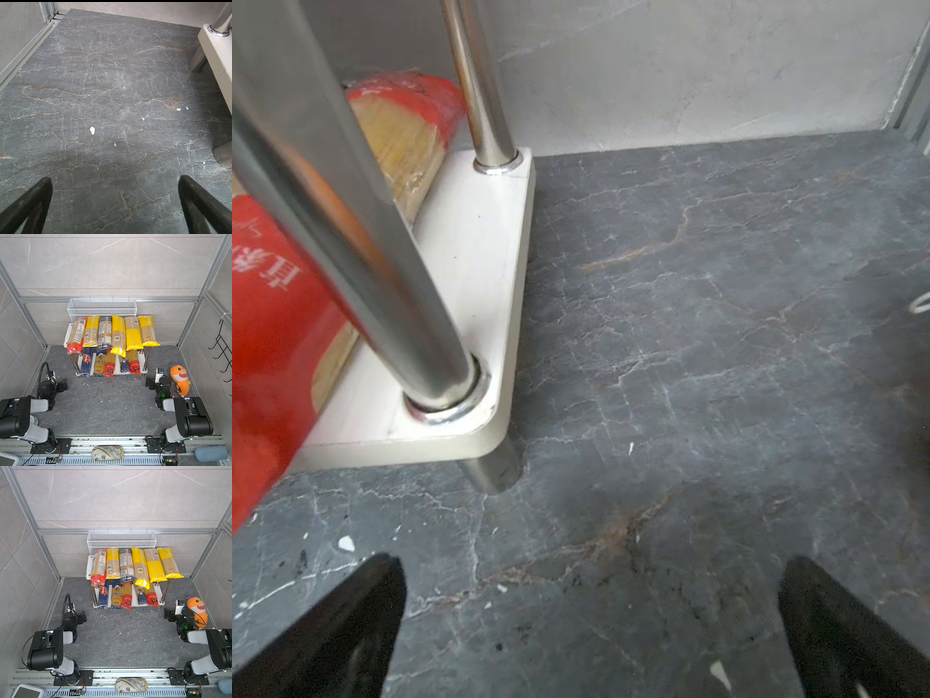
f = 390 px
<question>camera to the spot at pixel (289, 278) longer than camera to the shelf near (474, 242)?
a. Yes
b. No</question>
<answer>b.</answer>
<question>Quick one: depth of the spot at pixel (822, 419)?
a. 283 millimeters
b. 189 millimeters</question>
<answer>b.</answer>
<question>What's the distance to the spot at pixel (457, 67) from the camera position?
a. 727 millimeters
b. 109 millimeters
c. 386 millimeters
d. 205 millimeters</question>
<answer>d.</answer>
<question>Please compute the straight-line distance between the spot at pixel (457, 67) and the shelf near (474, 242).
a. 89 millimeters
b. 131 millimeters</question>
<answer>a.</answer>
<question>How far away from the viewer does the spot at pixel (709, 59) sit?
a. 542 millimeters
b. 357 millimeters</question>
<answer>b.</answer>
